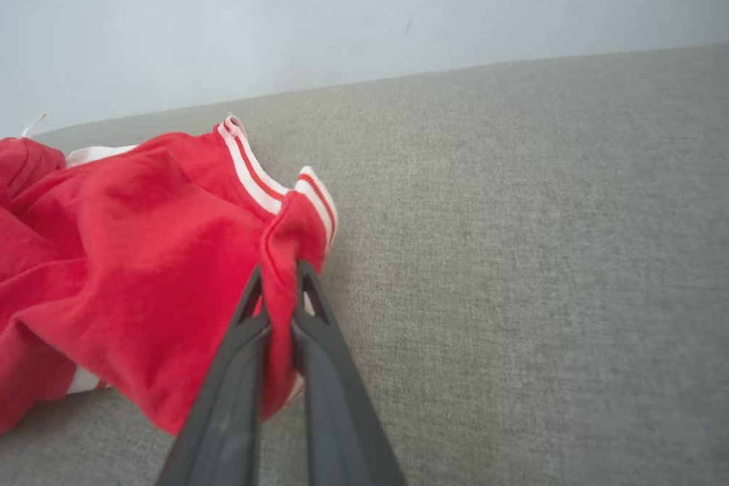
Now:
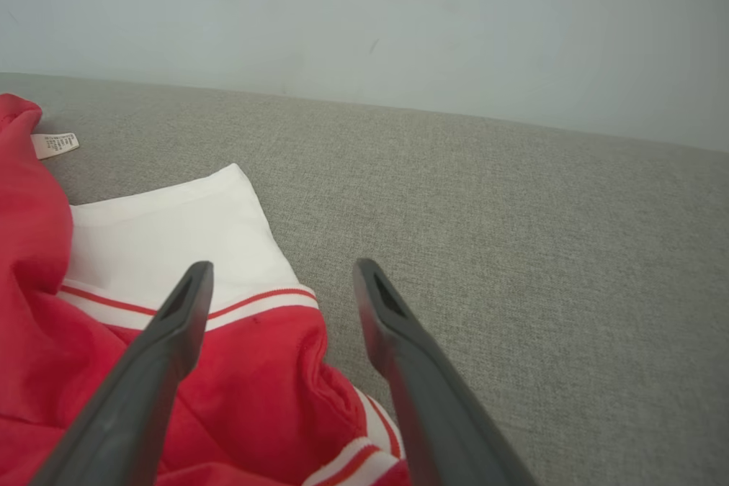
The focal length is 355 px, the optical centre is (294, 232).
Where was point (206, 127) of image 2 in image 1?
[270, 114]
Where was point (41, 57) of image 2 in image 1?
[102, 113]
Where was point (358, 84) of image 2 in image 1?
[399, 69]
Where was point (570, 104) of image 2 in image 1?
[627, 37]
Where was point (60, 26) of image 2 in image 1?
[116, 81]
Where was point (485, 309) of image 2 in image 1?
[617, 193]
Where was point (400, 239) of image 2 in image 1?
[499, 153]
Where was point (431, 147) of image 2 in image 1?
[500, 82]
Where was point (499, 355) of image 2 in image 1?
[650, 227]
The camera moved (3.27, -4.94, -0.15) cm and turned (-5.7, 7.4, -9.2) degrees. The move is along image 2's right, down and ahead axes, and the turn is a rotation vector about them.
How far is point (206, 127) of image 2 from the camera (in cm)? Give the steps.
Same point in image 1: (270, 114)
Lens distortion: small
With the camera's turn undone = (270, 114) rotated by (5.7, -7.4, 9.2) degrees = (245, 65)
Parallax in y = 65 − 127 = -62 px
Pixels from centre = 65 − 232 = -167 px
Depth = (focal length × move down − pixels from centre × move ahead) / parallax = (355 × (-4.94) − (-167) × (-0.15)) / (-62) = (-1753.7 − 25.05) / (-62) = -1778.75 / (-62) = 28.7 cm
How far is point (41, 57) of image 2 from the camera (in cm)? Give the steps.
Same point in image 1: (102, 113)
Lens distortion: too large to triangulate
Depth ≈ 58.8 cm
